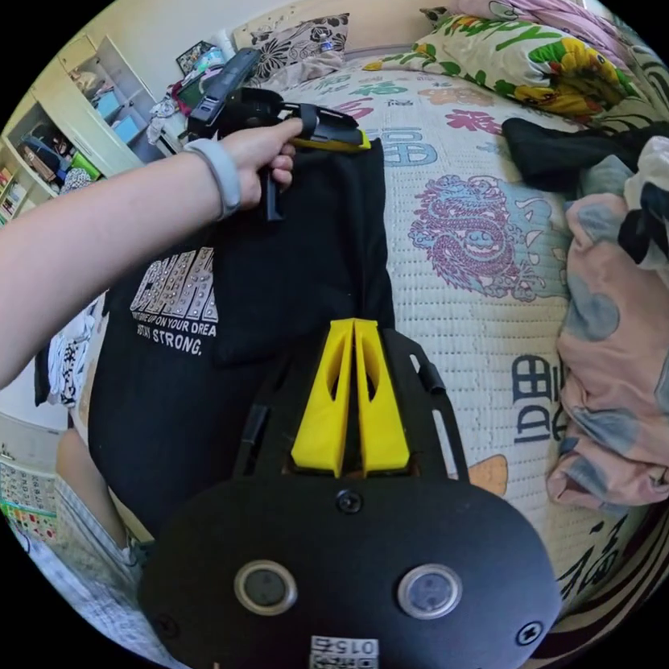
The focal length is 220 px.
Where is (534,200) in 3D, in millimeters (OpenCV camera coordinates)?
(215, -146, 157)

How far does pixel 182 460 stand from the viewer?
0.605 feet

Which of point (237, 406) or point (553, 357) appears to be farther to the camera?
point (237, 406)

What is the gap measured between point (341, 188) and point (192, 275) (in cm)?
21.1

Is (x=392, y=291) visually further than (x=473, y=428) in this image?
Yes

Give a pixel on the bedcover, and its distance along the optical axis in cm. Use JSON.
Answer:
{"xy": [481, 258], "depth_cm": 15.7}

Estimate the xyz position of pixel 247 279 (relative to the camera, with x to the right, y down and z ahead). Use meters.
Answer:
(-0.087, -0.054, 0.213)

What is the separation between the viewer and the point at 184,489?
0.568ft

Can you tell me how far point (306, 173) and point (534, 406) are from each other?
1.072 feet

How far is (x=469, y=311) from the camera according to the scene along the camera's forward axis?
147 millimetres

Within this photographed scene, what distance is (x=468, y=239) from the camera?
0.541ft

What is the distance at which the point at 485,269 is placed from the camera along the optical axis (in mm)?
153

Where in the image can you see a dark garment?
(562,149)

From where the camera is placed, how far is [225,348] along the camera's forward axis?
19.6 centimetres

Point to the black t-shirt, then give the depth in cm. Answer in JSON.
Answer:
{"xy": [288, 258], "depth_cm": 20.6}

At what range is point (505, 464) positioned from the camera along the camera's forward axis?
0.351ft

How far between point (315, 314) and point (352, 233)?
80 millimetres

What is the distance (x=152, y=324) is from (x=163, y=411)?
0.12 m

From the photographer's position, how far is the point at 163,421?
0.21 meters
